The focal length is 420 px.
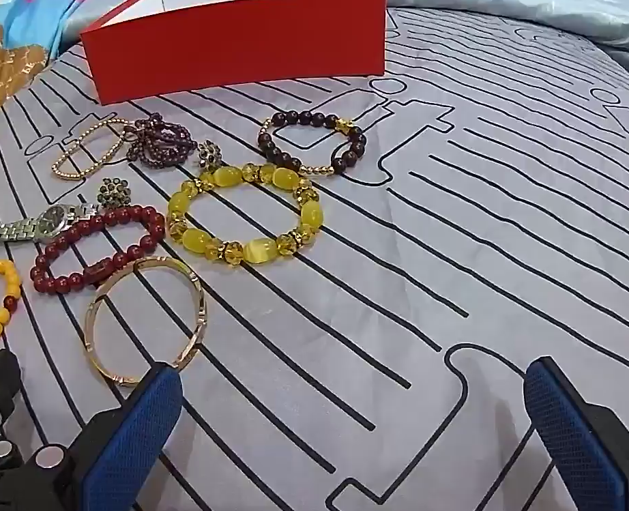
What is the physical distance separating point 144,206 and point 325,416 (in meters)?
0.145

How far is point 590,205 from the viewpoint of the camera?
0.594 ft

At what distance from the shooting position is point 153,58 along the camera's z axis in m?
0.273

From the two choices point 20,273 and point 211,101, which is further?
point 211,101

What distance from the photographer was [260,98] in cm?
27.3

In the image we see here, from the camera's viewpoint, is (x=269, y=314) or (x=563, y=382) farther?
(x=269, y=314)

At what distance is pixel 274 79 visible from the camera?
0.954 ft

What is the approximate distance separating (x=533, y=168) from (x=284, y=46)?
183 millimetres

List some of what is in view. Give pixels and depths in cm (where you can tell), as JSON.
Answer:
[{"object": "silver watch", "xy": [28, 225], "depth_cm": 20.3}, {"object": "dark red bead bracelet", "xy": [100, 249]}, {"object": "open red box", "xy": [243, 39], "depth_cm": 26.5}, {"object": "rose-gold bangle", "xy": [148, 319]}, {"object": "yellow stone bracelet", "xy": [247, 213]}]

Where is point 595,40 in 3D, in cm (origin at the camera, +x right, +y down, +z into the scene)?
(34.1, -26.7, 38.7)

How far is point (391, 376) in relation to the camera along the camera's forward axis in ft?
0.450

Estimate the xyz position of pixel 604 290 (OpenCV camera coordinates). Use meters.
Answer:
(0.121, 0.016, 0.147)

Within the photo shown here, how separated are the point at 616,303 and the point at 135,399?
0.579 ft

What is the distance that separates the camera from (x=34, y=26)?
0.428m

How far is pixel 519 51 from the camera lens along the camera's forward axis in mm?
319

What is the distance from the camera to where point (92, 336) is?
0.158 meters

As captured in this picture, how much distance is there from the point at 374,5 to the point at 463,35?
146 millimetres

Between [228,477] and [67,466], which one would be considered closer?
[67,466]
